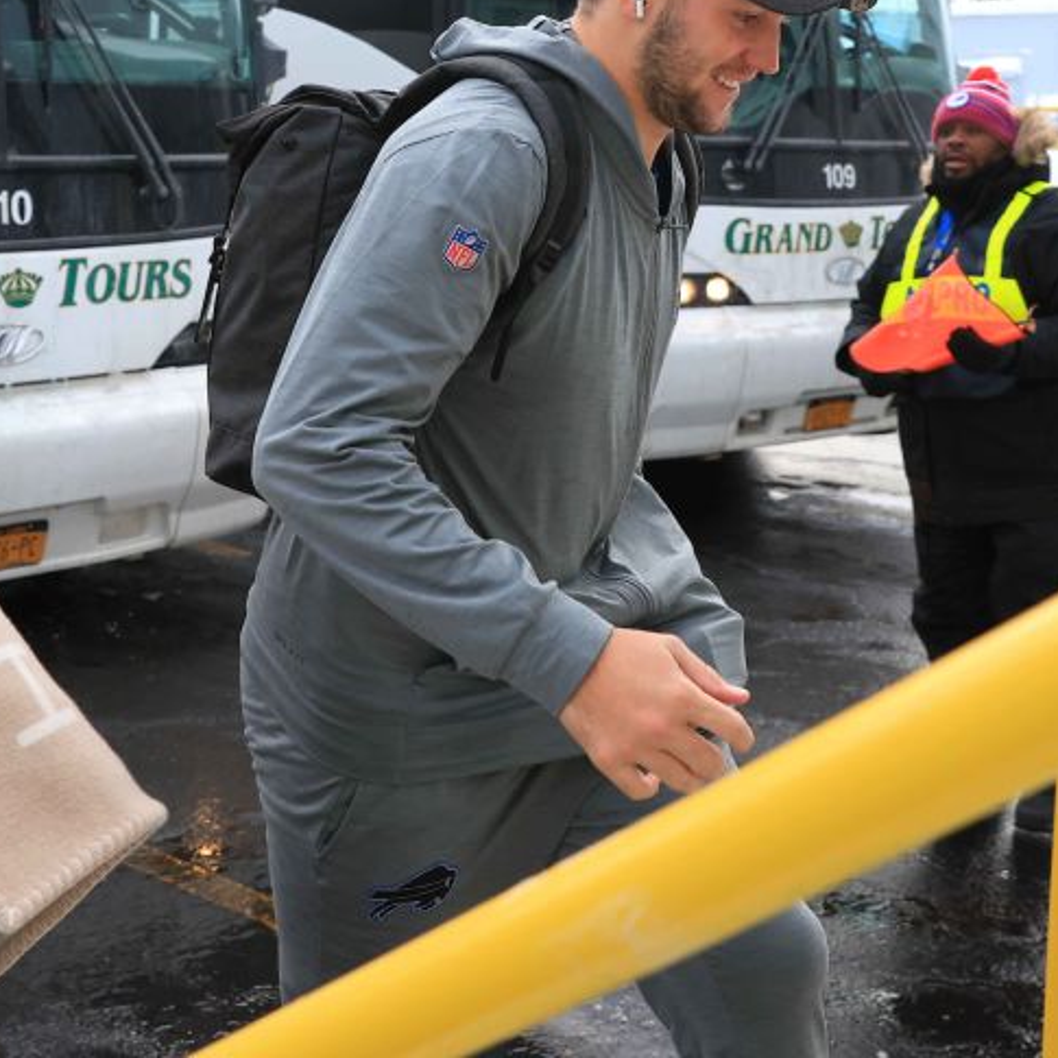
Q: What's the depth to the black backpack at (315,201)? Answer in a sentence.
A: That's 8.1 ft.
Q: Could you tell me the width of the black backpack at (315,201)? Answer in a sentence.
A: That'd be about 1.1 ft.
